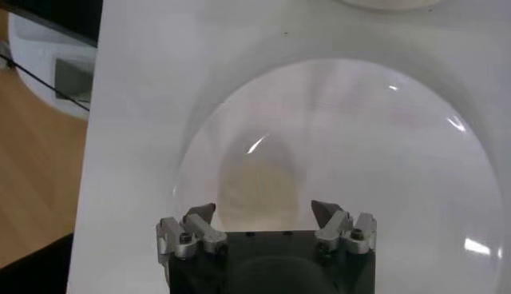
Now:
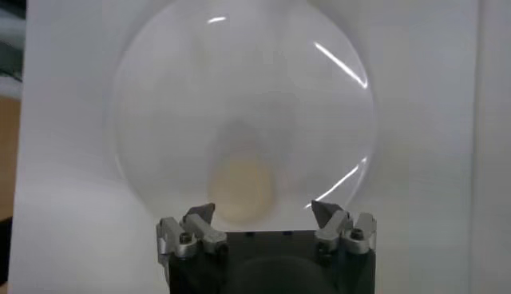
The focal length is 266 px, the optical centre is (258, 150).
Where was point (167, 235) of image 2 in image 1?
on the gripper
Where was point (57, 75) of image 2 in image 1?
[125, 155]
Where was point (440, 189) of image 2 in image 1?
out of view
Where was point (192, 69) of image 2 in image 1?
[269, 158]
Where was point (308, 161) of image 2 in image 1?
[396, 276]
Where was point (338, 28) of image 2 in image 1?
[451, 117]
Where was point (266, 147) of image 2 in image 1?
hidden
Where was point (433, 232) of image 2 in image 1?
out of view
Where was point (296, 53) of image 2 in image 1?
[393, 145]
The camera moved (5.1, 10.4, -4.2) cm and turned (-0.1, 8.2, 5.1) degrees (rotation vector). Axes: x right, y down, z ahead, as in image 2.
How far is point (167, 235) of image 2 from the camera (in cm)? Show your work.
Same point in image 1: it moves with the camera, so can't triangulate
Depth ≈ 16.3 cm
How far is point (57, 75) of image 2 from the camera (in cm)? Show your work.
Same point in image 1: (125, 155)
Lens distortion: small
Corrected for the turn = (125, 155) rotated by (0.1, -8.2, -5.1) degrees = (75, 170)
Shift in y = 170 - 75 = 95 px
Pixels from centre = 170 - 150 = 20 px
Depth = (focal length * move down - pixels from centre * move ahead) / shift = (266 * 10.4 - 20 * (-4.2)) / 95 = (2766.4 - (-84)) / 95 = 2850.4 / 95 = 30.0 cm
